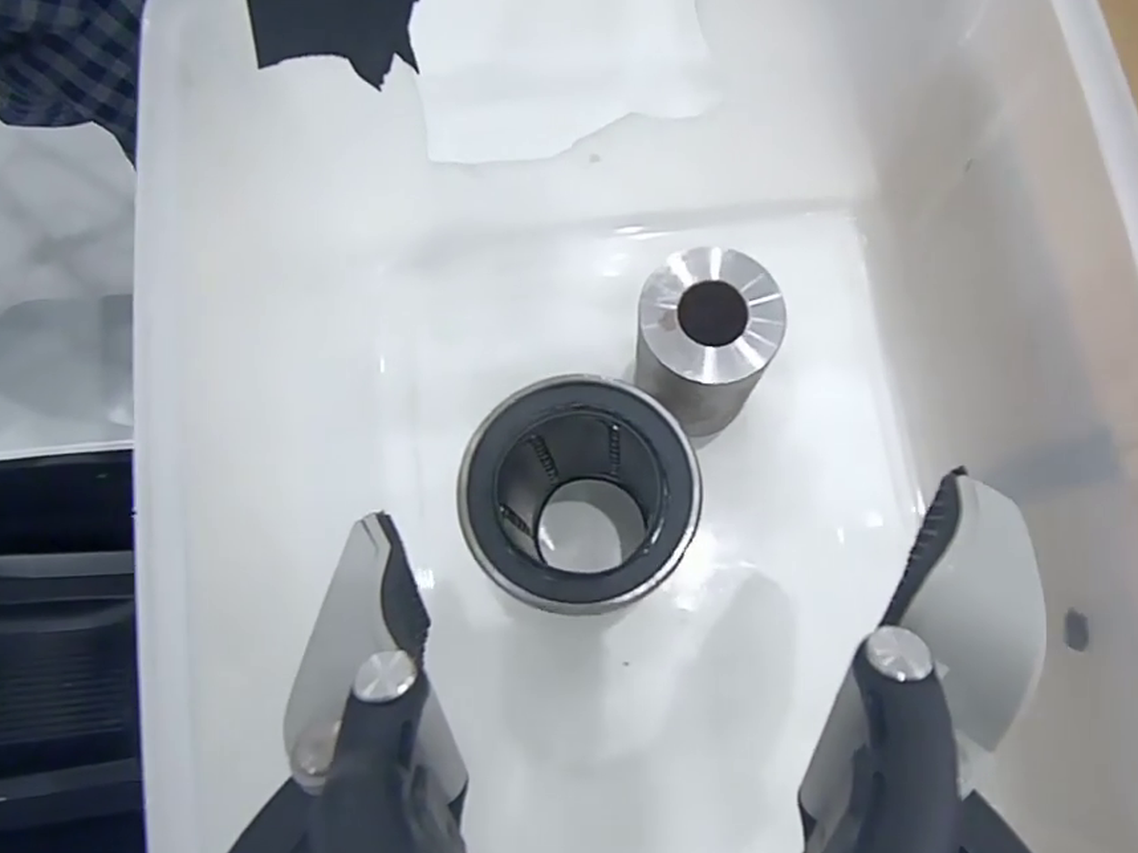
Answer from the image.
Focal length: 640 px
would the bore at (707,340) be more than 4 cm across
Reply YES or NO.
NO
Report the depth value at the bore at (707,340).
161 mm
